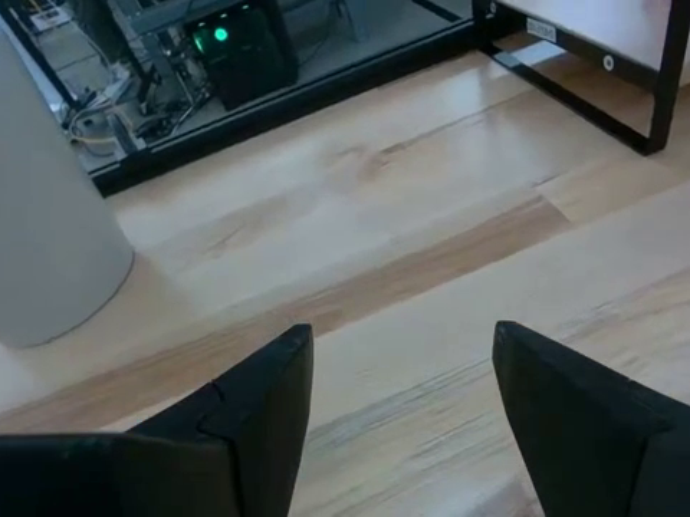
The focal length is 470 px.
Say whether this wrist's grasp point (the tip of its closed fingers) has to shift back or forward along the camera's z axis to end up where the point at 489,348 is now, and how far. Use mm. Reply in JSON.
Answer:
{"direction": "forward", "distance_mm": 78}

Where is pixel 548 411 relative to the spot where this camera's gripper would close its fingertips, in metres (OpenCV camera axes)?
(0.022, 0.006, -0.030)

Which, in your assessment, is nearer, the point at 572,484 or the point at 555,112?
the point at 572,484

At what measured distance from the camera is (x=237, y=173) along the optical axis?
13.93 inches

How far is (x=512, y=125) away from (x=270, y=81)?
8.581 feet

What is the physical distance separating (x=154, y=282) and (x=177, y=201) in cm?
8.4

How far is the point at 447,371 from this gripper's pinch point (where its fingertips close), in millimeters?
86

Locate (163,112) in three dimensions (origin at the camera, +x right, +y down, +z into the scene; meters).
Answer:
(-1.108, -0.890, 2.871)

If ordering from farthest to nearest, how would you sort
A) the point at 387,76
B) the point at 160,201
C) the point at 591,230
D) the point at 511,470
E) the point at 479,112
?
the point at 387,76
the point at 160,201
the point at 479,112
the point at 591,230
the point at 511,470

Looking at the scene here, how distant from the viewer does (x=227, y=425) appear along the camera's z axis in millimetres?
61

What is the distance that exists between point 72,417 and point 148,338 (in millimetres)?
50

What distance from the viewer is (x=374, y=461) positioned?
0.168 metres

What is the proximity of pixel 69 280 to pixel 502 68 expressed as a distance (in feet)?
1.077

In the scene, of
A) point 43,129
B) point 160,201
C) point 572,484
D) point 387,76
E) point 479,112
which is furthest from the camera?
point 387,76

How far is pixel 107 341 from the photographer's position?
10.21 inches

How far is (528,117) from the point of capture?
29.6cm

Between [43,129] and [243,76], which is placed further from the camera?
[243,76]

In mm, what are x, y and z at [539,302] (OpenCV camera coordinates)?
(83, 19, 196)

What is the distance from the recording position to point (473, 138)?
29.6cm

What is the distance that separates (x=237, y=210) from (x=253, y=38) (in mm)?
2599

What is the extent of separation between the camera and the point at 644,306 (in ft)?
0.590

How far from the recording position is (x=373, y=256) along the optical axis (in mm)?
247

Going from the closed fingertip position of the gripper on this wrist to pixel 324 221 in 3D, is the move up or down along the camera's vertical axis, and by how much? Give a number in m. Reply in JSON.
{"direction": "up", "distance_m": 0.042}

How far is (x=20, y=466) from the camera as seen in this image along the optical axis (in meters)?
0.037

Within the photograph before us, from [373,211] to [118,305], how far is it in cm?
16.1

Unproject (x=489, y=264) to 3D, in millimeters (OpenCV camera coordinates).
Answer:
(69, 3, 219)

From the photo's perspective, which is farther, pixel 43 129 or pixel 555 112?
pixel 555 112
